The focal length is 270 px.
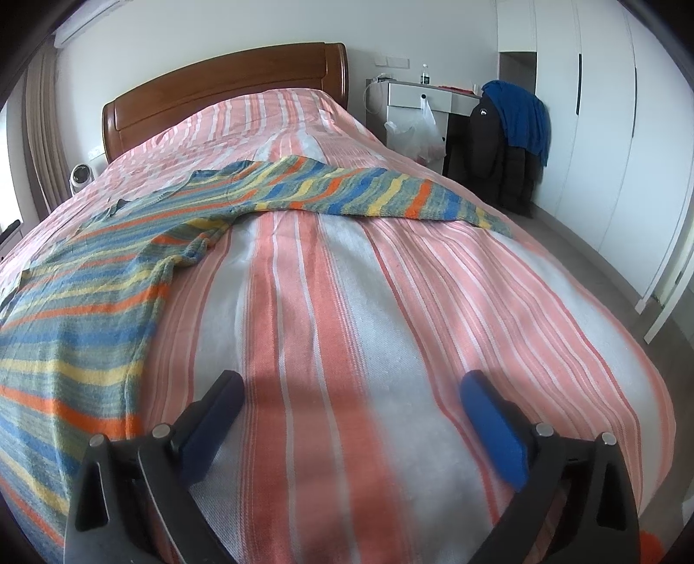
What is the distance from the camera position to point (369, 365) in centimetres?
10.9

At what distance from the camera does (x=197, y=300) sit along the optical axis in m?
0.141

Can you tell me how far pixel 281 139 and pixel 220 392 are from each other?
1.992ft

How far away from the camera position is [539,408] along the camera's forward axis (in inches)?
3.43

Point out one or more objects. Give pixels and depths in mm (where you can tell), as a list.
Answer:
- wooden headboard [226,87]: 1111 mm
- bed [391,304]: 129 mm
- sweater [87,304]
- white desk [417,98]: 1135 mm

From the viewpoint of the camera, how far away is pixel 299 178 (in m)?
0.270

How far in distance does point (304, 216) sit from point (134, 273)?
14.7 cm

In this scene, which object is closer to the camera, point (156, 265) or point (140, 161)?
point (156, 265)

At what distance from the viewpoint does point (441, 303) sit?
0.126 metres

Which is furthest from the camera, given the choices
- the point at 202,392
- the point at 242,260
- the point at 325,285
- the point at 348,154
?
the point at 348,154

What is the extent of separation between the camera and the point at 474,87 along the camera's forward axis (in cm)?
143.1

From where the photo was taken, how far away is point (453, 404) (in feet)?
0.312

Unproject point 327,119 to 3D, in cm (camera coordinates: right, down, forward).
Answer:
(-11.4, -83.2, 103.8)

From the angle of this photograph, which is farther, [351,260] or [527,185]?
[527,185]

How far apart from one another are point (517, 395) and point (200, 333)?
6.06 inches

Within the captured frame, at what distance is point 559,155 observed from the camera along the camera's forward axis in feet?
3.800

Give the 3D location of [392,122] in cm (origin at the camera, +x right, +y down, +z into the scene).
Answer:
(21.0, -90.8, 115.6)

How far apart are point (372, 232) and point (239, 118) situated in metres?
1.337
